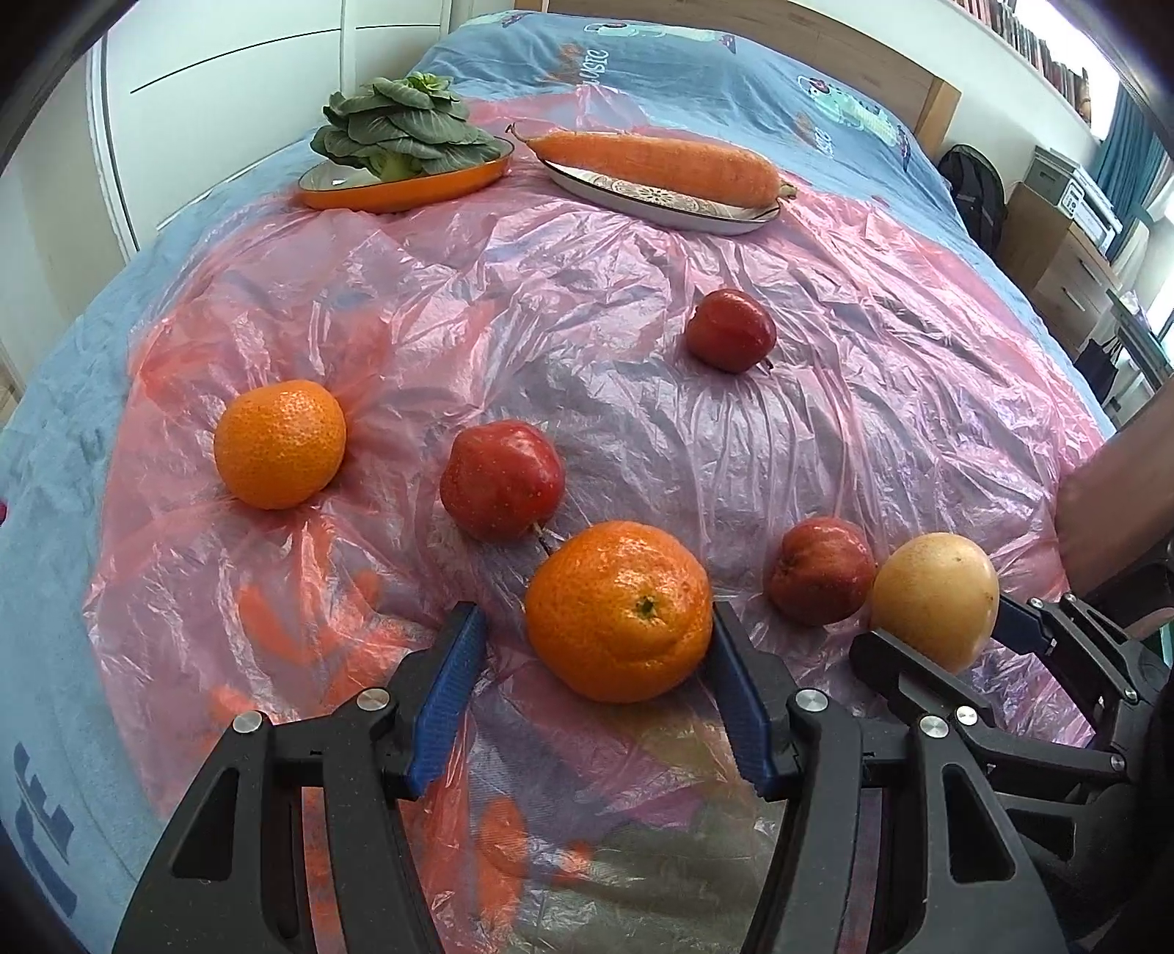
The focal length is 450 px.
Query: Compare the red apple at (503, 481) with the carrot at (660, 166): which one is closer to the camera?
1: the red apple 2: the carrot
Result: 1
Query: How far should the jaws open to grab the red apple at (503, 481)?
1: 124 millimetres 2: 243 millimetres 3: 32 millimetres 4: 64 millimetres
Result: 3
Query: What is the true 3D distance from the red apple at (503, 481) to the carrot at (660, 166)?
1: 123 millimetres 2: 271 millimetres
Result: 2
